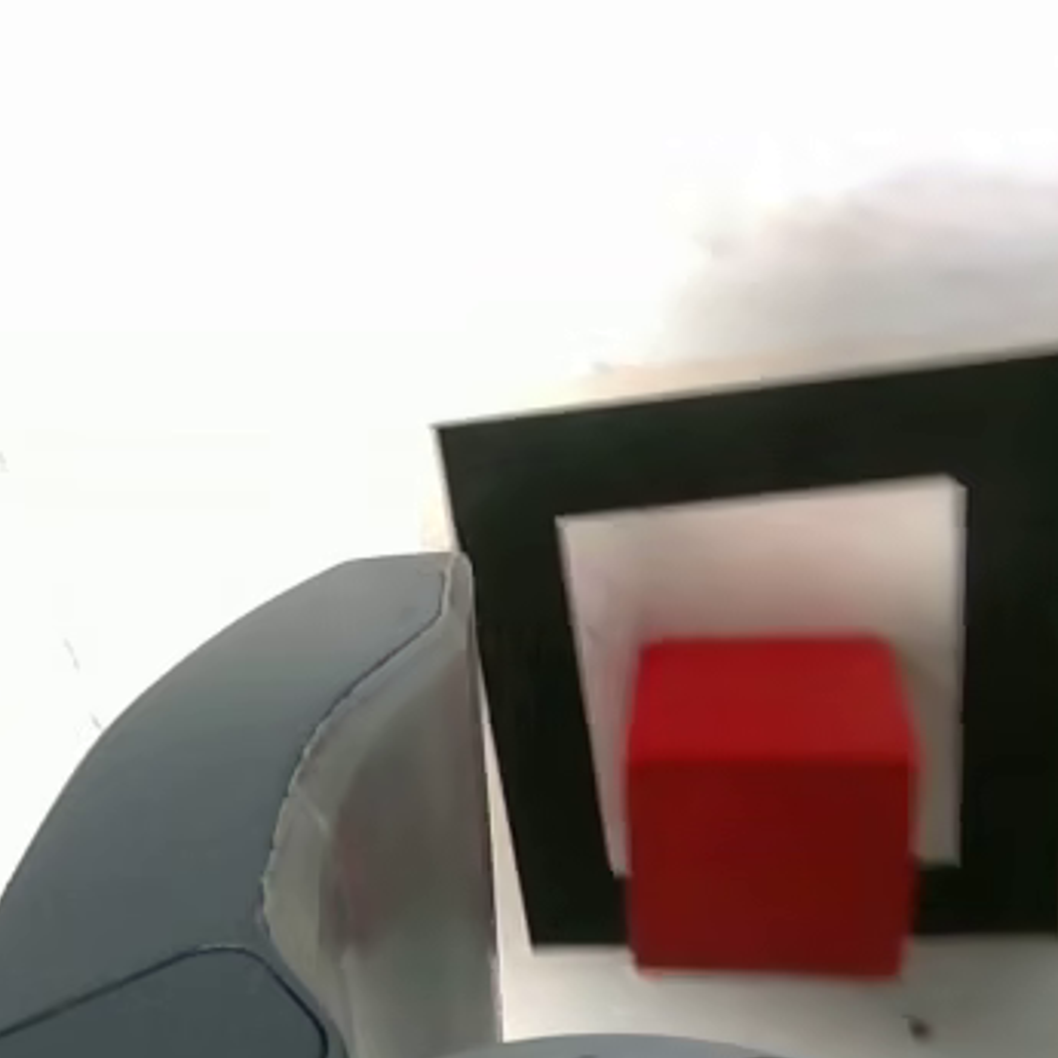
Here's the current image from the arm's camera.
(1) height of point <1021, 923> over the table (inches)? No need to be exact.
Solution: Its height is 0 inches.
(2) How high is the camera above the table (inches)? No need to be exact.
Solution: It's 7 inches up.
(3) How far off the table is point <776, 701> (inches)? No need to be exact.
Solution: Its height is 1 inch.
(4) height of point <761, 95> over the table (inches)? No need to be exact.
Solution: Its height is 0 inches.
